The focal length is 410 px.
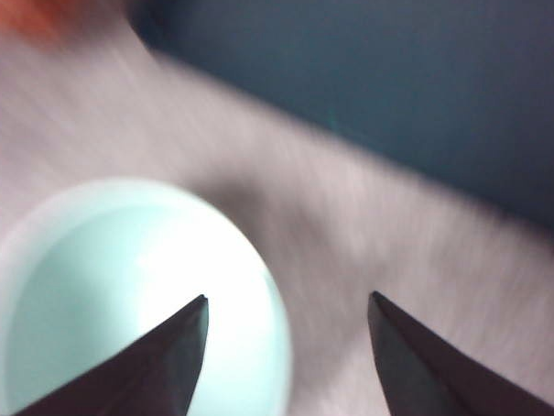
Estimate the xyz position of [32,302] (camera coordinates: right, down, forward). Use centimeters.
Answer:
(-10.4, 4.0, 17.9)

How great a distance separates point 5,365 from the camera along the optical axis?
16.8 cm

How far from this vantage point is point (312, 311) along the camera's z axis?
19.5 centimetres

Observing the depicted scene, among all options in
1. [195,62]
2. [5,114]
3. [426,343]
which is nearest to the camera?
[426,343]

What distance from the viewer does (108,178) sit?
0.751ft

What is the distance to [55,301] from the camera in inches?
7.33

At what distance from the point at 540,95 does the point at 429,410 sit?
16.5 centimetres

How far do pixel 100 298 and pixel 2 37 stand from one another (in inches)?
7.04

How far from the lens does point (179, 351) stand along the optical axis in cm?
9.7

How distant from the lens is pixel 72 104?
0.788 feet

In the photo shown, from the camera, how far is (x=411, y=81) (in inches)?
7.82

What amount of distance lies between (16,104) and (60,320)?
0.138 metres

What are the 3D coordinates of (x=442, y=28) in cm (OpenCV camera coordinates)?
(8.0, -8.7, 19.9)

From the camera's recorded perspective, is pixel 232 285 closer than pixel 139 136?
Yes

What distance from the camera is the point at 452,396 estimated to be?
0.235 ft

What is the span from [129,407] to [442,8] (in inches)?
8.32

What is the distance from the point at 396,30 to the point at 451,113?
5.0 centimetres

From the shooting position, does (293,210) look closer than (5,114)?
Yes

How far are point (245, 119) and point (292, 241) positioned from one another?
6.9 centimetres

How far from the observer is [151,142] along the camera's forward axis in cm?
22.7

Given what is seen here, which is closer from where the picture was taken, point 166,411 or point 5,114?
point 166,411

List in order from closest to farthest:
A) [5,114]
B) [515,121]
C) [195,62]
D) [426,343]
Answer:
1. [426,343]
2. [515,121]
3. [195,62]
4. [5,114]

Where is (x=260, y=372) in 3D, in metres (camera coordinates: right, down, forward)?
(-0.007, 0.073, 0.185)
